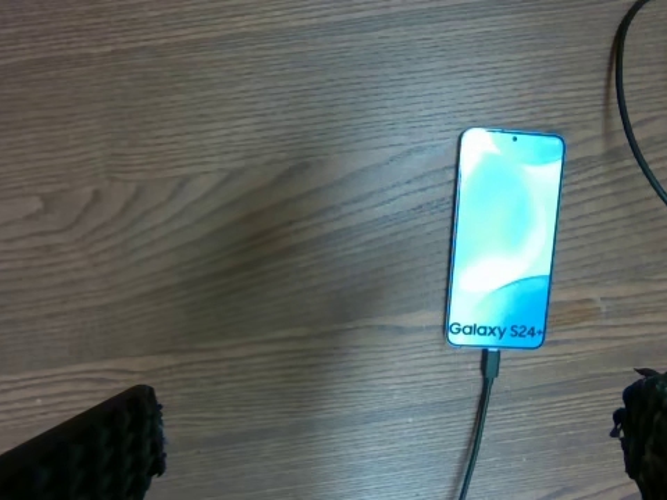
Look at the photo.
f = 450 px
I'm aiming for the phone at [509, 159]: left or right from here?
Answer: Right.
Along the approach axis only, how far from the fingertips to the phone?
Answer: Approximately 24.4 cm.
